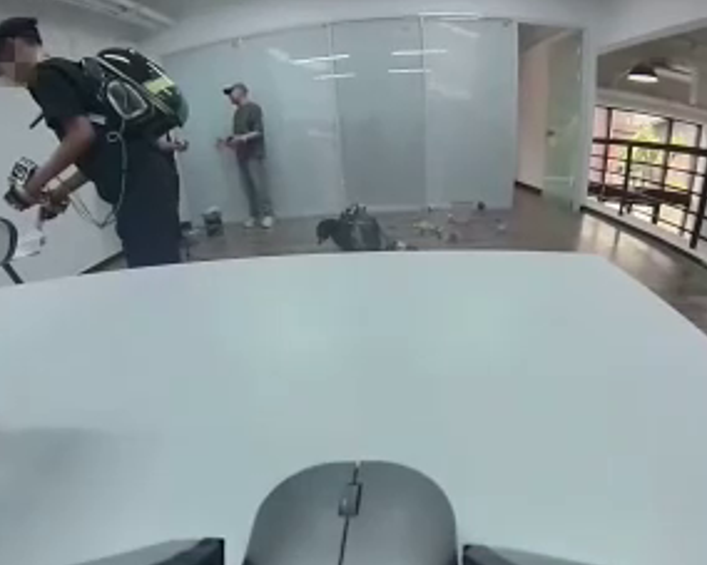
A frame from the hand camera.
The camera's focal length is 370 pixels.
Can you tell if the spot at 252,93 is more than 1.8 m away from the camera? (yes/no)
Yes.
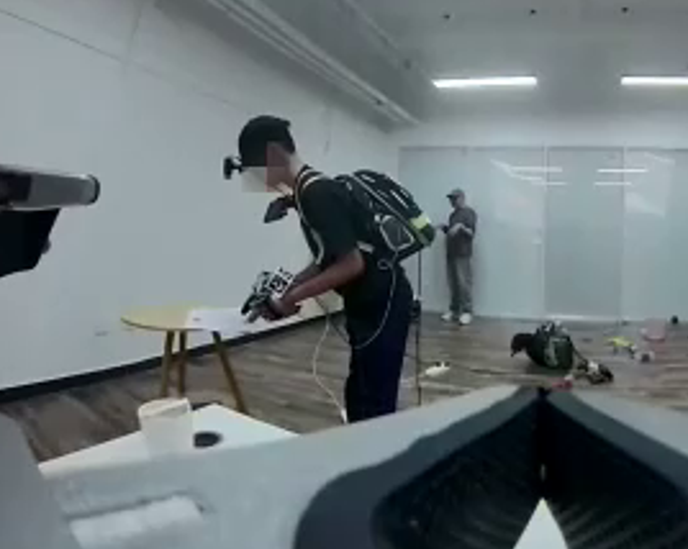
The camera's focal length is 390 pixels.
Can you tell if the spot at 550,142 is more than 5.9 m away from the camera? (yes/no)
No.
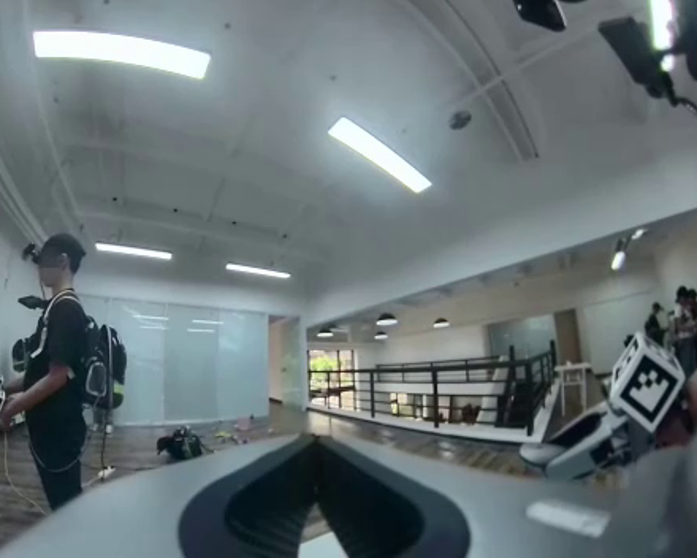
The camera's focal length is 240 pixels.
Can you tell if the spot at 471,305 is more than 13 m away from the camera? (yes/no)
No.
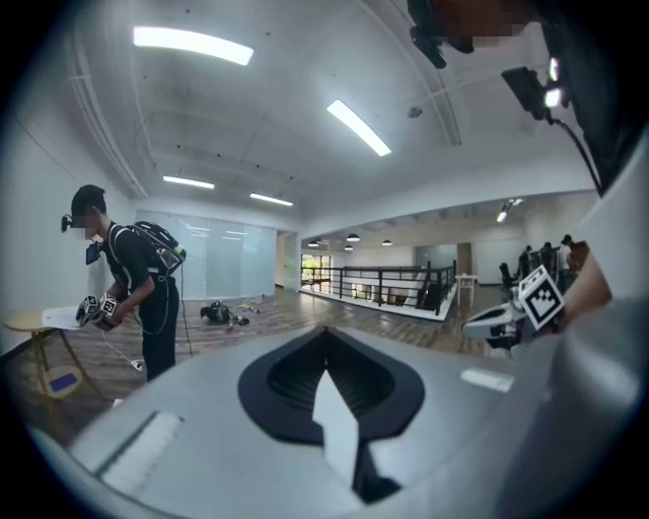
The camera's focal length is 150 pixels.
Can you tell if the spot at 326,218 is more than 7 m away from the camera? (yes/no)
No.
